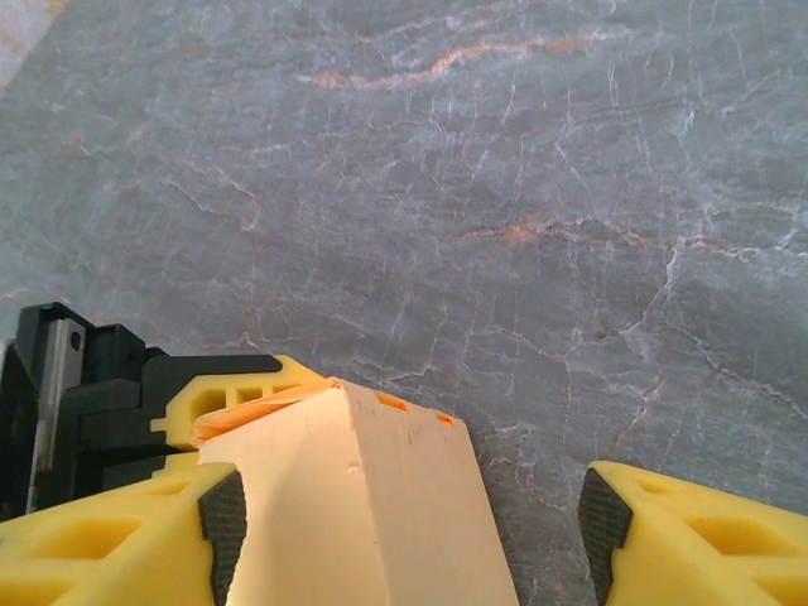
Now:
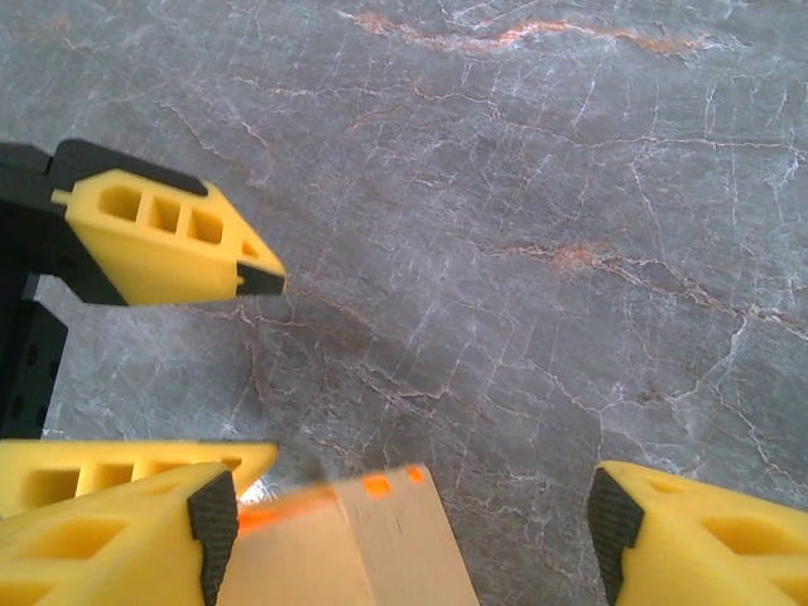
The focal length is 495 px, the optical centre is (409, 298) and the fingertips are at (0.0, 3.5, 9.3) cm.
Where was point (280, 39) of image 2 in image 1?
[254, 109]
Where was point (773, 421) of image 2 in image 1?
[715, 331]
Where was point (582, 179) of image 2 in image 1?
[517, 165]
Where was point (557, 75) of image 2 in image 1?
[483, 87]
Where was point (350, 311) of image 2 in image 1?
[338, 317]
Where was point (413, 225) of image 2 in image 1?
[381, 234]
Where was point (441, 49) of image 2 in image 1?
[385, 88]
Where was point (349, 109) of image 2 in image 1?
[316, 152]
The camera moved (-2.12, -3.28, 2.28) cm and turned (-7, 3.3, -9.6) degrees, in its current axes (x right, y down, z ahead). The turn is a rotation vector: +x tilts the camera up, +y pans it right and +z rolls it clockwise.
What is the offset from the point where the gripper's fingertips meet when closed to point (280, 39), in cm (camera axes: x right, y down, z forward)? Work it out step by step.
In image 1: (254, 109)
Lens distortion: small
Corrected for the turn = (254, 109) rotated by (7, -3.3, 9.6) degrees = (254, 3)
Disparity in y = 3 - 39 = -36 px
Pixels from centre = 3 - 298 = -295 px
Depth = (focal length * move down - pixels from centre * move ahead) / disparity = (495 * (-3.28) - (-295) * 2.28) / (-36) = (-1623.6 - (-672.6)) / (-36) = -951 / (-36) = 26.4 cm
Right of the camera = (x - centre x) * depth / focal length = (280 - 409) * 26.4 / 495 = -6.9 cm
Down from the camera = (y - centre y) * depth / focal length = (39 - 298) * 26.4 / 495 = -13.8 cm
From the fingertips = (right, down, depth) - fingertips = (-6.9, -13.8, 26.4) - (0.0, 3.5, 9.3) = (-6.9, -17.3, 17.1) cm
Between the fingers? no
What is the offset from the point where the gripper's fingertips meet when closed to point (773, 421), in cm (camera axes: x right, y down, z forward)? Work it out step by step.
In image 1: (715, 331)
Lens distortion: small
Corrected for the turn = (715, 331) rotated by (7, -3.3, 9.6) degrees = (671, 317)
Disparity in y = 317 - 421 = -104 px
Pixels from centre = 317 - 298 = 19 px
Depth = (focal length * move down - pixels from centre * move ahead) / disparity = (495 * (-3.28) - 19 * 2.28) / (-104) = (-1623.6 - 43.32) / (-104) = -1666.92 / (-104) = 16.0 cm
Right of the camera = (x - centre x) * depth / focal length = (773 - 409) * 16.0 / 495 = 11.8 cm
Down from the camera = (y - centre y) * depth / focal length = (421 - 298) * 16.0 / 495 = 4.0 cm
From the fingertips = (right, down, depth) - fingertips = (11.8, 4.0, 16.0) - (0.0, 3.5, 9.3) = (11.8, 0.5, 6.7) cm
Between the fingers? no
